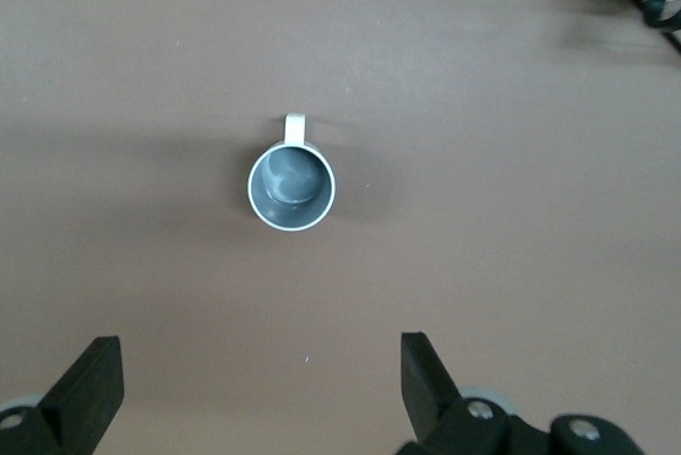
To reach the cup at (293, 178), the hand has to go right.
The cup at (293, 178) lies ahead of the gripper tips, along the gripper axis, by 0.366 m.
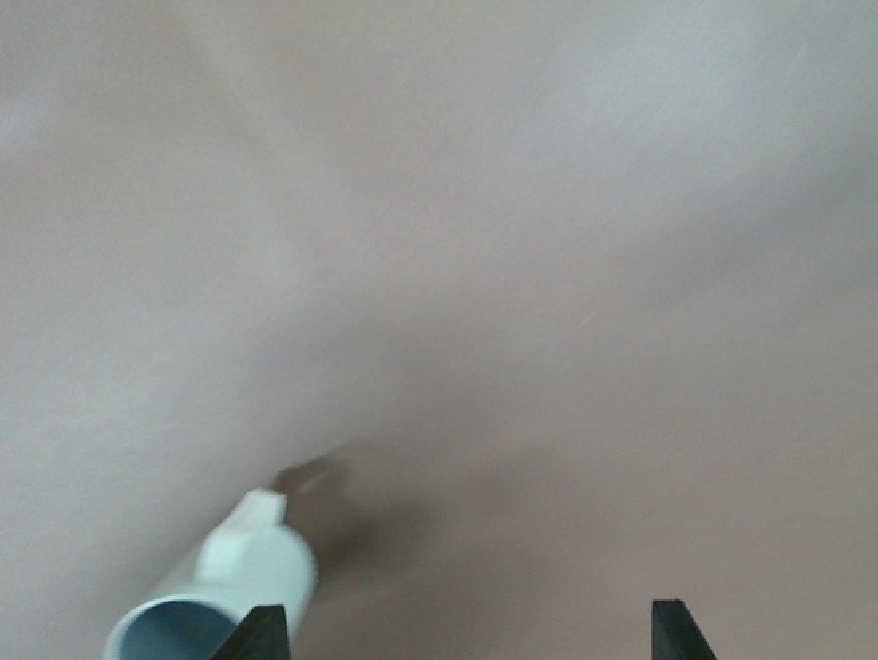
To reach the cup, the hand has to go left.
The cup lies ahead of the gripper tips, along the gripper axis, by 0.170 m.
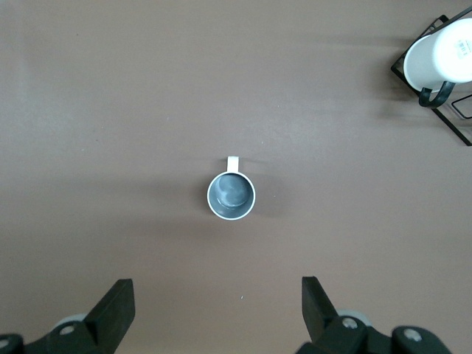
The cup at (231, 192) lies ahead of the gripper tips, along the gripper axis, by 0.404 m.
